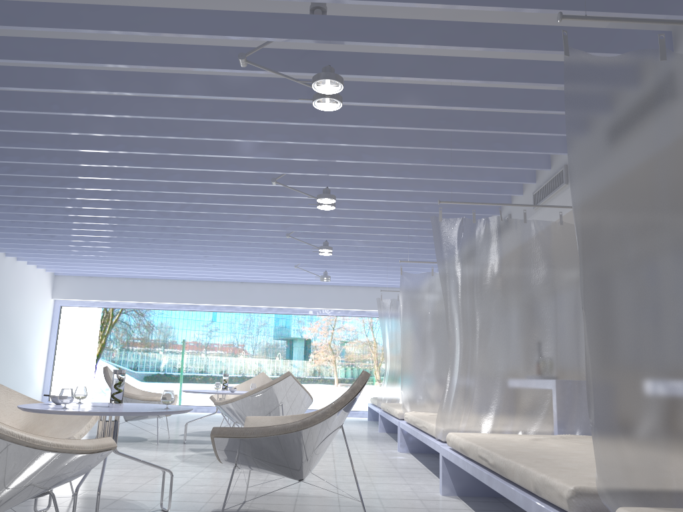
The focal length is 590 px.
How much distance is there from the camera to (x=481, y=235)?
418 centimetres

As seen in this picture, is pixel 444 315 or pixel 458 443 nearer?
pixel 458 443

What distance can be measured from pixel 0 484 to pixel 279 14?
2.49 metres

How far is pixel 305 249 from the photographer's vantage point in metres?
8.26

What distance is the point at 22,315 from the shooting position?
10.1m

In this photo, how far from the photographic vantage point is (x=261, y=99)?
150 inches

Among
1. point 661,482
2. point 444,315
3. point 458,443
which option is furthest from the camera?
point 444,315

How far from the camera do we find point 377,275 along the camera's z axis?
10343 millimetres

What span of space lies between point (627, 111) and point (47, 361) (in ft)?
37.5

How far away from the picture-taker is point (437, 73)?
3.48 metres

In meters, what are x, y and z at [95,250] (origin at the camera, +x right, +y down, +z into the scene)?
(-3.69, -0.09, 8.87)

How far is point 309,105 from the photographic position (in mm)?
4172

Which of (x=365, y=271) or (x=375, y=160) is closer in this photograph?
(x=375, y=160)

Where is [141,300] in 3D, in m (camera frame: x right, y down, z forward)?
(-3.80, 0.84, 11.21)

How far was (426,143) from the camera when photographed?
14.8ft

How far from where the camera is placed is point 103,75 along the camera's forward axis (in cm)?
380

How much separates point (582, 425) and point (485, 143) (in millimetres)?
2142

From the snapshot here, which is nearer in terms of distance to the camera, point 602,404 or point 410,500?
point 602,404

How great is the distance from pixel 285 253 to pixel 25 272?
488 cm

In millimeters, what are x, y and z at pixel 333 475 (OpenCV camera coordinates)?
(-62, 1642, 4432)

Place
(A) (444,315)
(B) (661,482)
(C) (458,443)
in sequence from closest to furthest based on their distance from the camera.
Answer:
(B) (661,482) < (C) (458,443) < (A) (444,315)

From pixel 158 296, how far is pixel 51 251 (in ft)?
7.99

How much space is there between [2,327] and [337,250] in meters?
5.67
